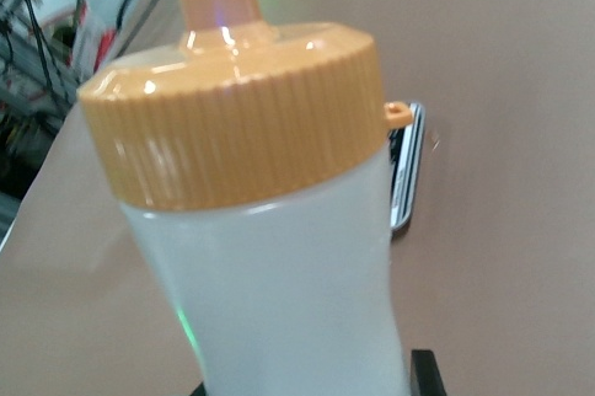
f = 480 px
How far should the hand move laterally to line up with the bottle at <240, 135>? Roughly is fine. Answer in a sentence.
The sideways correction needed to align the end effector with the bottle at <240, 135> is 1 cm left.
